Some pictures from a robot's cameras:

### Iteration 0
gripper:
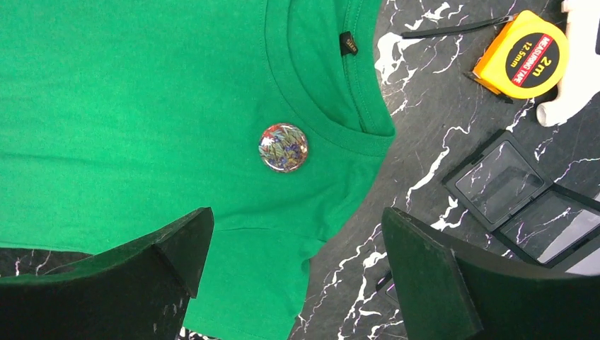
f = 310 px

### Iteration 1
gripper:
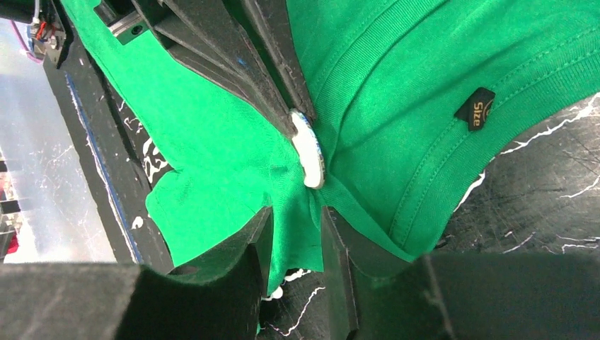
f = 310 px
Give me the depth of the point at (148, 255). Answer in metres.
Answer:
0.356
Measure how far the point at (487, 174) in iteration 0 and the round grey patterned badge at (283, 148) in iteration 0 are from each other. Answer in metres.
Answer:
0.186
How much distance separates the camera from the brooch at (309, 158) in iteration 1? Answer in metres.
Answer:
0.148
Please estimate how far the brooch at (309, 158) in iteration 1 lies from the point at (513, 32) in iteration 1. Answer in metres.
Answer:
0.103
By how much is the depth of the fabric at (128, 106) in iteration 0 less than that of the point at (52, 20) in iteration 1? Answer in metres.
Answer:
0.174
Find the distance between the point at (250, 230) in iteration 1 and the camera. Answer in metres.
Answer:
0.110
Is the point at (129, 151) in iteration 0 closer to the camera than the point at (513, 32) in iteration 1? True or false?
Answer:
false
